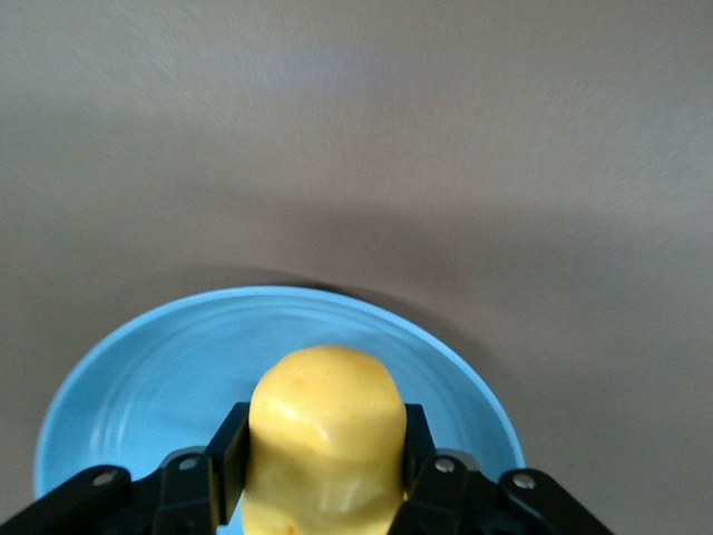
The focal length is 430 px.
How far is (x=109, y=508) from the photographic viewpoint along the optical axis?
102mm

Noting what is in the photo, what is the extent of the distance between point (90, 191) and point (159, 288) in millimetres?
45

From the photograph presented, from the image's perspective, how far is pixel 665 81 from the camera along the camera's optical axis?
152mm

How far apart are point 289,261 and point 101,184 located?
0.077 metres

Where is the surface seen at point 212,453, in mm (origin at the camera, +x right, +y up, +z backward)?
(-42, -53, -123)

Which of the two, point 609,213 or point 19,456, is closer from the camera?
point 609,213

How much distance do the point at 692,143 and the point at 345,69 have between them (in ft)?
0.426

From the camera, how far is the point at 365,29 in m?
0.150

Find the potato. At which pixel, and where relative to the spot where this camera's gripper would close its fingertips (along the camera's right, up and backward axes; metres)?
[325, 447], offset (0.001, 0.007, 0.037)

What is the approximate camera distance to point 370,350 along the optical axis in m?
0.172

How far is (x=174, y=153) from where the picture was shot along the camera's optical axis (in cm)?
16.1

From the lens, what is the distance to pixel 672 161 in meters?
0.159

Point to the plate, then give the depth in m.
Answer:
(146, 380), 0.174 m

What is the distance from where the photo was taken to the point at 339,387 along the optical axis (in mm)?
133

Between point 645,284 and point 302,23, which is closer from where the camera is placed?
point 302,23

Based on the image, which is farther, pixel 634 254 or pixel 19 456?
pixel 19 456

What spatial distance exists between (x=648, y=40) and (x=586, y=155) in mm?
42

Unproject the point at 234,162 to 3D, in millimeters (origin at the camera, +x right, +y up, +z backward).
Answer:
(-47, 40, -162)

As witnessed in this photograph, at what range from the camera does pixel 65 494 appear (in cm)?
10.2
